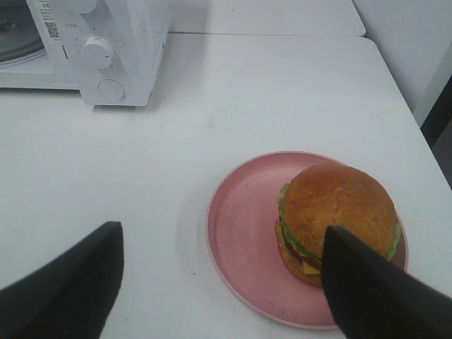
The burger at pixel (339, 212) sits 28.2 cm from the camera.
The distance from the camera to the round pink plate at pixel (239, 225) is 39.4 cm.
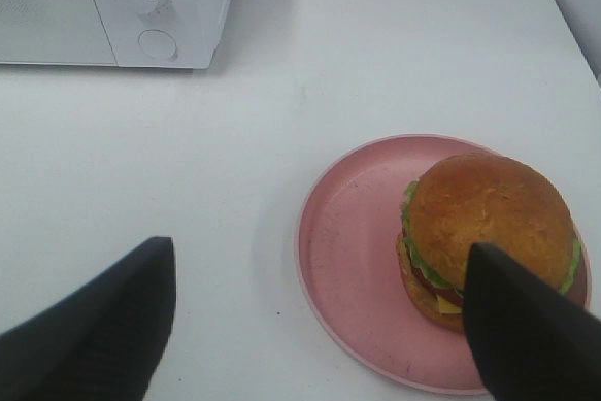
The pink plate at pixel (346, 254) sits 38.9 cm from the camera.
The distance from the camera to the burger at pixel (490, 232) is 28.1 cm.
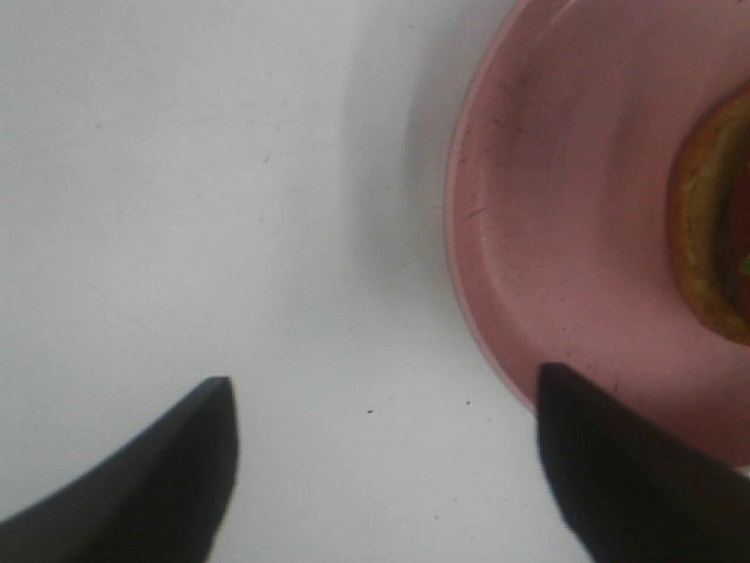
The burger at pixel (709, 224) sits 20.4 cm from the camera.
